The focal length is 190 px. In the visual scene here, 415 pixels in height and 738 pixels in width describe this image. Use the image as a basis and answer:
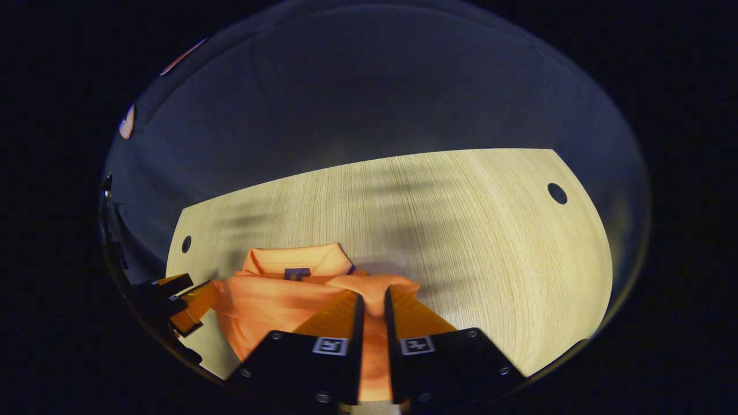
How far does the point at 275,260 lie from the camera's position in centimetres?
24.0

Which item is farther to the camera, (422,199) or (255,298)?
(422,199)

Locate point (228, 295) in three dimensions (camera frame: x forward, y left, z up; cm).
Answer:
(18.7, 21.3, -14.3)

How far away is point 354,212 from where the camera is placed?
0.277 meters

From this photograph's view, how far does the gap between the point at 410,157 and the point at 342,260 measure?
23.5 cm

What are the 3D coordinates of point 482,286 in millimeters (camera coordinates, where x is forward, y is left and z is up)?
(195, -151, -114)

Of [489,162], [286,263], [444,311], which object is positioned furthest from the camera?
[489,162]

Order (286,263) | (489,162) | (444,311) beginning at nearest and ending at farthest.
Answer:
(444,311) → (286,263) → (489,162)

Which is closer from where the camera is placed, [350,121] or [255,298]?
[255,298]

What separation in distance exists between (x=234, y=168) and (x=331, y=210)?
0.236 meters

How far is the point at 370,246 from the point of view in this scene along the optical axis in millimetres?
253

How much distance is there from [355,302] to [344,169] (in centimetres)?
26.7

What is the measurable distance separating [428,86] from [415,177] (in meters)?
0.170

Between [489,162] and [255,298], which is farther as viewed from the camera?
[489,162]

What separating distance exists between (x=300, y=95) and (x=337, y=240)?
0.785 ft

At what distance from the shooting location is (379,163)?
0.323 m

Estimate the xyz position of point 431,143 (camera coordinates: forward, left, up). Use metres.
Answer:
(0.295, -0.109, 0.138)

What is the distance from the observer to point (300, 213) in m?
0.288

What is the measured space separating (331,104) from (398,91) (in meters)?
0.093

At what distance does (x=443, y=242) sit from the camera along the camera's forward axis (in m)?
0.243

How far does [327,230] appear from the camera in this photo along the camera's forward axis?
0.881 ft

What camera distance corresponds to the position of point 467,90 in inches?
7.28

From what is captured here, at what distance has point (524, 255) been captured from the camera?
0.201 meters
